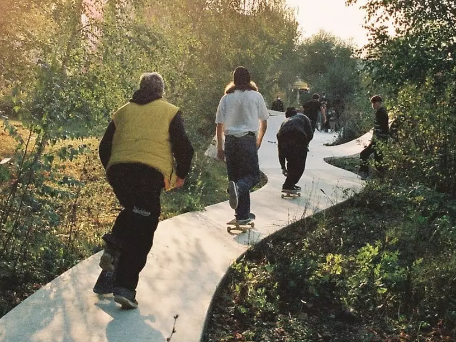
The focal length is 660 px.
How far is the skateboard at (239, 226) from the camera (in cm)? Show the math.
Edge pixels: (226, 225), (253, 227)
True span ≈ 36.2 cm
Span in the image = sqrt((253 - 226)^2 + (227 - 225)^2) = 27 px
Depth = focal length * true span / span in the image = 660 * 36.2 / 27 = 884.9 cm
